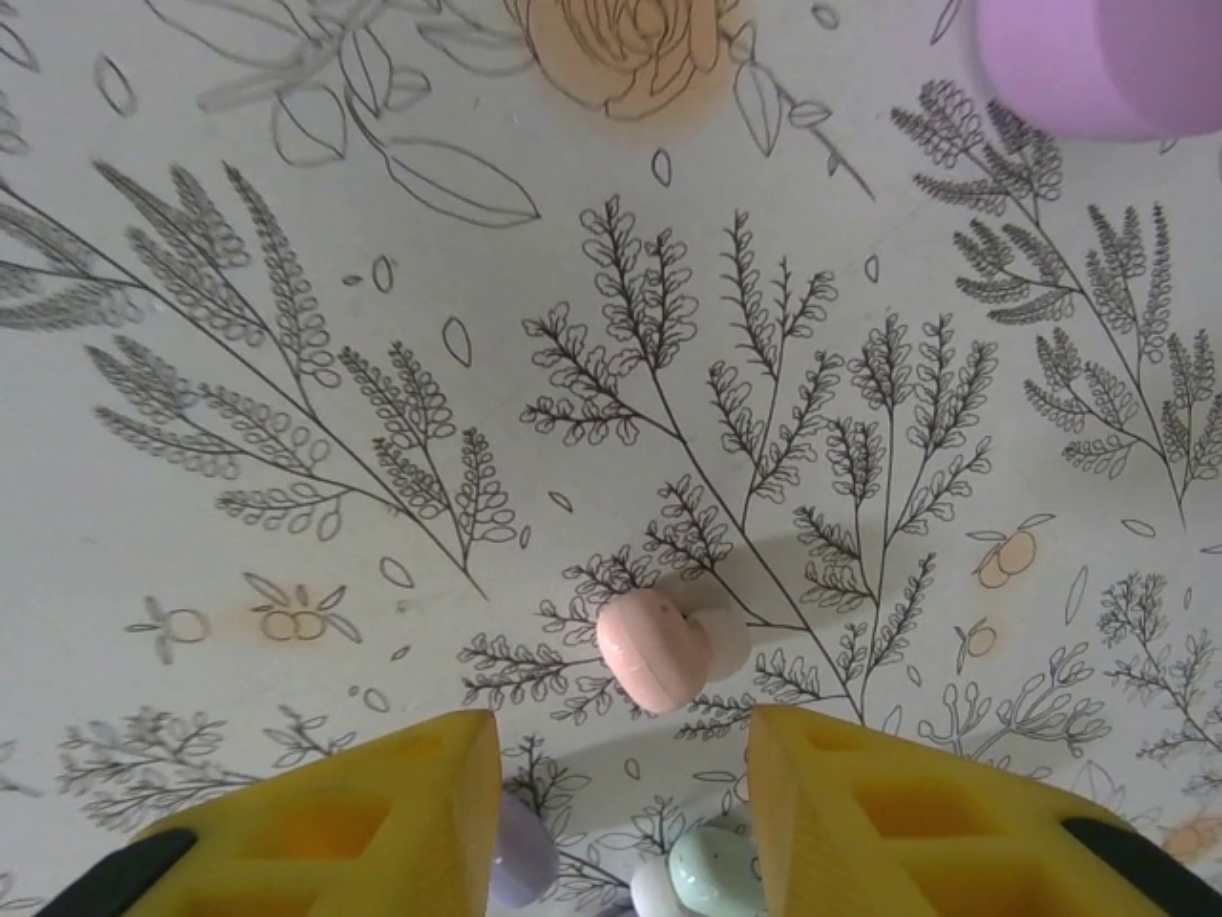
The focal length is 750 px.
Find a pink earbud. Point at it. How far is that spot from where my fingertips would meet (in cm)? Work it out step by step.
Where the fingertips would meet: at (626, 742), depth ≈ 9.3 cm
Pink earbud: at (663, 654), depth ≈ 11.7 cm
Ahead = object depth - fingertip depth = 11.7 - 9.3 = 2.4 cm
Right of the fingertips ≈ 0.6 cm
Down from the fingertips ≈ -0.5 cm
Straight-line distance = √(ahead² + right² + down²) = √(2.4² + 0.6² + (-0.5)²) = 2.5 cm
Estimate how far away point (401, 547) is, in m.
0.11
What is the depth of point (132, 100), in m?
0.08
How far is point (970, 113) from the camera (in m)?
0.11
